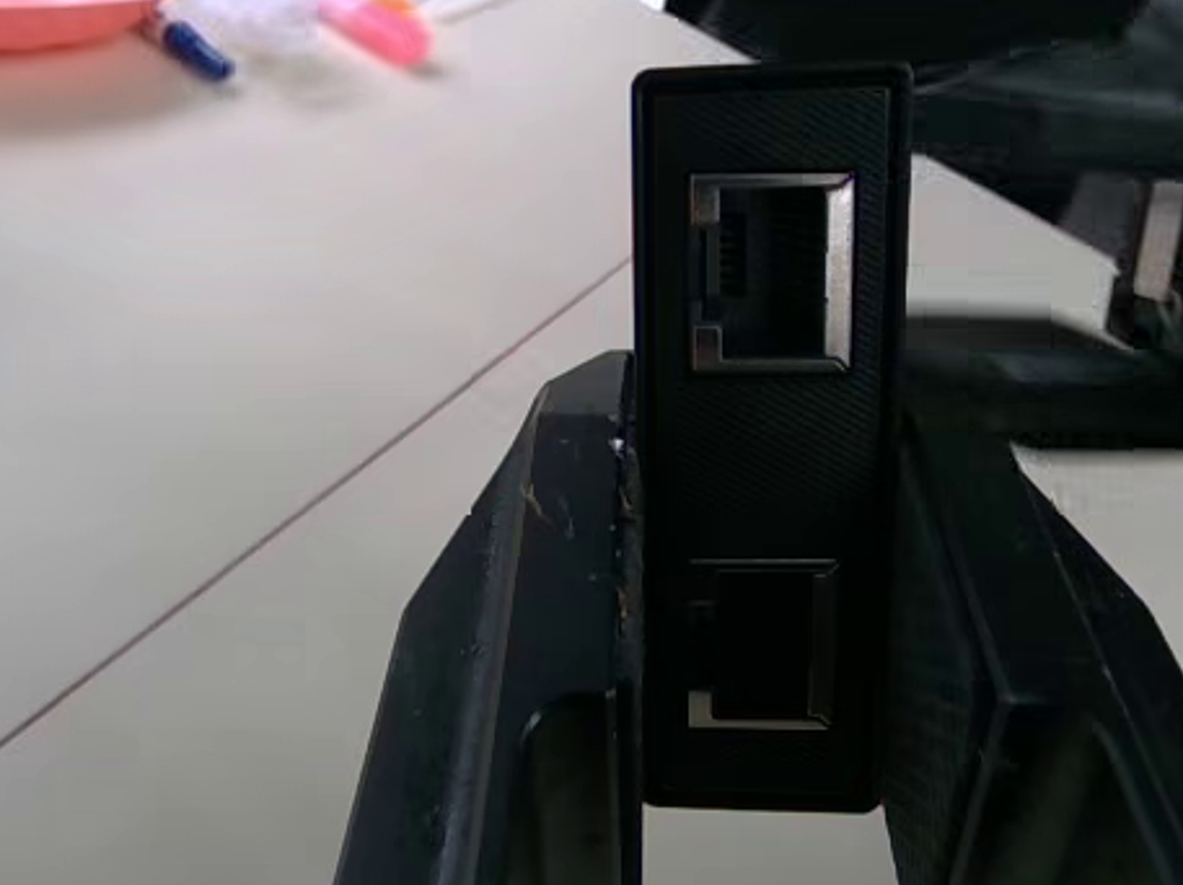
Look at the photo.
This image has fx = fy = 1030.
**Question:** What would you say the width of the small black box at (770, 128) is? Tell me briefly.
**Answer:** Approximately 2.0 centimeters.

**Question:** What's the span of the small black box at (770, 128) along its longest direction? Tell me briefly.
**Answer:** Around 6.0 centimeters, longest side.

